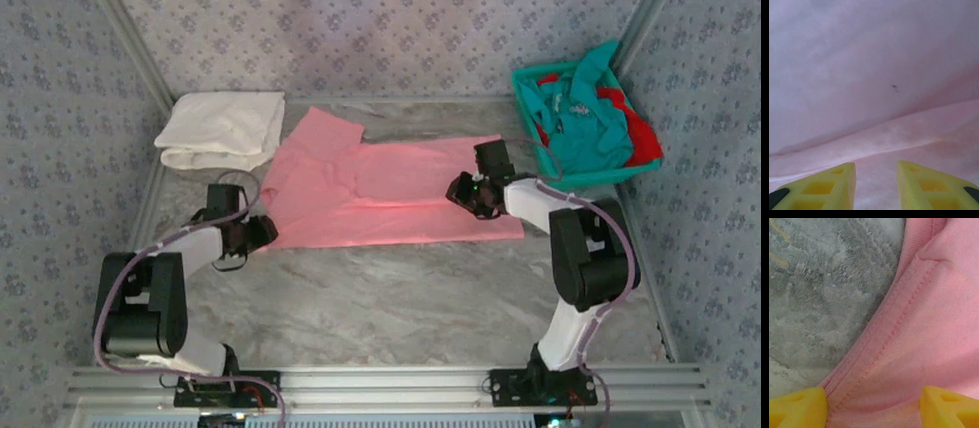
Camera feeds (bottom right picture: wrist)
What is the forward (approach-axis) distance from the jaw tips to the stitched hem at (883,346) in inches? 0.5 inches
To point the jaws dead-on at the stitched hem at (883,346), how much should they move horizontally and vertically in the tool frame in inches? right by 0.2 inches, then up by 0.6 inches
